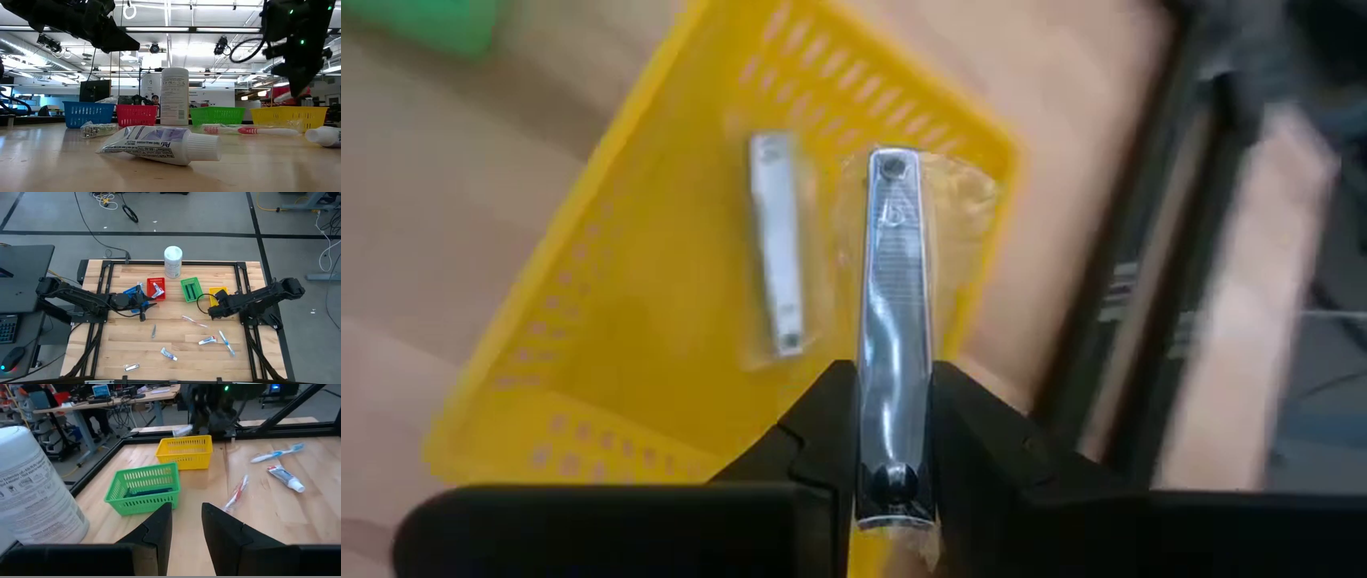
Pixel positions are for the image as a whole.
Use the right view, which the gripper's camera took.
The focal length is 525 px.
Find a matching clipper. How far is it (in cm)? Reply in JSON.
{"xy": [774, 262], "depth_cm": 19.2}
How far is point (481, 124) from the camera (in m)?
0.174
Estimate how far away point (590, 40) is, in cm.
19.1
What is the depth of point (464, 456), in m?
0.122
